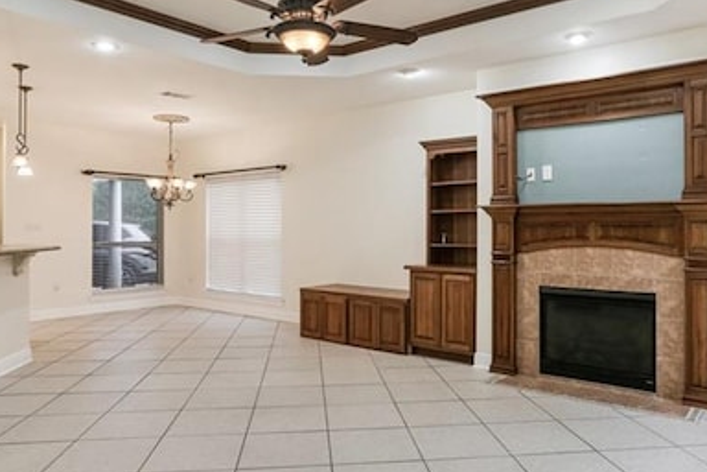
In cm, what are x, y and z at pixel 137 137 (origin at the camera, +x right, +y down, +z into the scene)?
(-371, -170, 926)

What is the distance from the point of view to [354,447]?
3.35 m

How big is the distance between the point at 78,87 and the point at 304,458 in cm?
491

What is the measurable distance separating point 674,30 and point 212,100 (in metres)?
4.92

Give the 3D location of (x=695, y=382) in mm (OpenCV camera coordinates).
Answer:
(2641, 1129, 4012)

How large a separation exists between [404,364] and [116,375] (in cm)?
276

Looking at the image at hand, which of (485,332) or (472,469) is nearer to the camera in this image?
(472,469)

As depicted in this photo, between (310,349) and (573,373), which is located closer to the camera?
(573,373)

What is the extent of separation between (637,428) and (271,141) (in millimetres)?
6165

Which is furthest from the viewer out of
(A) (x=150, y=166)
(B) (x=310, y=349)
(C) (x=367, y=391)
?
(A) (x=150, y=166)

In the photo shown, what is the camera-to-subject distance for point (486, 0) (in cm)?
423

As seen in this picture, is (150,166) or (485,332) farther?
(150,166)

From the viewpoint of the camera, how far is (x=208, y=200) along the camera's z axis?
30.2ft

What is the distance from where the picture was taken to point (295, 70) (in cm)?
551

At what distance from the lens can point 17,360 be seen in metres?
5.41

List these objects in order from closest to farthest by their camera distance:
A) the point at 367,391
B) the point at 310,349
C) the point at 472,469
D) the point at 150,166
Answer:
the point at 472,469, the point at 367,391, the point at 310,349, the point at 150,166

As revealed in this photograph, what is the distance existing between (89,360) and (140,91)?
300cm

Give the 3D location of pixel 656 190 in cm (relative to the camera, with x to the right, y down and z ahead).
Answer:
(248, -37, 424)

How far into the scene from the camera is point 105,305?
8.93m

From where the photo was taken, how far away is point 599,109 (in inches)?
178

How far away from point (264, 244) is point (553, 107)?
4937 millimetres

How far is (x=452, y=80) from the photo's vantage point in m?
5.59

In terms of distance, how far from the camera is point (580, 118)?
4597mm
